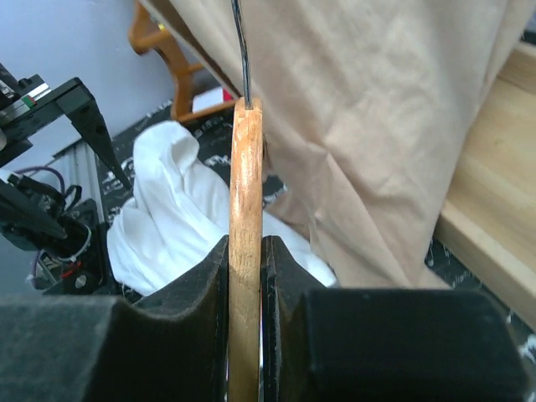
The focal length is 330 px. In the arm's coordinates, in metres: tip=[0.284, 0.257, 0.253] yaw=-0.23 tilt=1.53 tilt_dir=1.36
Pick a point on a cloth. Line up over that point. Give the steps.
Cloth: pixel (373, 87)
Going straight down, the gripper lands at: (336, 354)
Offset right in the image ≈ 0.082 m
Offset up in the image ≈ 0.159 m
Image right, in the arm's axes = (cos(yaw), sin(yaw)) = (cos(-0.23), sin(-0.23)) = (0.974, -0.228)
Image up, in the arm's axes = (-sin(yaw), cos(yaw)) = (0.228, 0.974)
Move = offset right × image right + offset up × image up = 0.082 × (0.974, -0.228) + 0.159 × (0.228, 0.974) = (0.116, 0.136) m
Target = tip + move = (0.284, 0.257) + (0.116, 0.136) = (0.400, 0.393) m
Length of the move = √(0.116² + 0.136²) = 0.179 m
Already lined up (within 0.02 m)? 0.179 ≥ 0.02, so no
